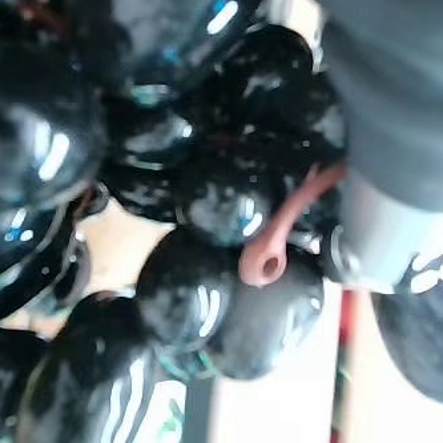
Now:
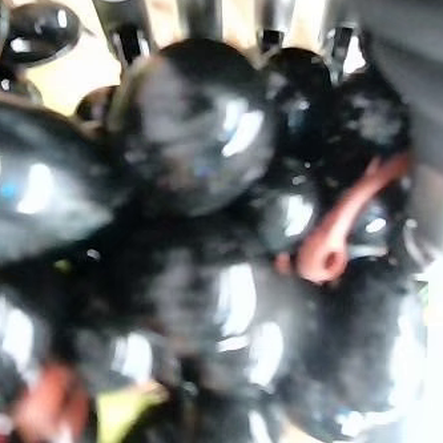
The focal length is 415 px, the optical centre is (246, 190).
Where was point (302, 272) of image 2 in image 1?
moved
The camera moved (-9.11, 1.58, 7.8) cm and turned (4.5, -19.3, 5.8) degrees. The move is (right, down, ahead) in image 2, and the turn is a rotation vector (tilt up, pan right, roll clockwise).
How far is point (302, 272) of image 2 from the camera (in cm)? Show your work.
Same point in image 1: it moved, so can't triangulate
Depth by eye ≈ 7.8 cm
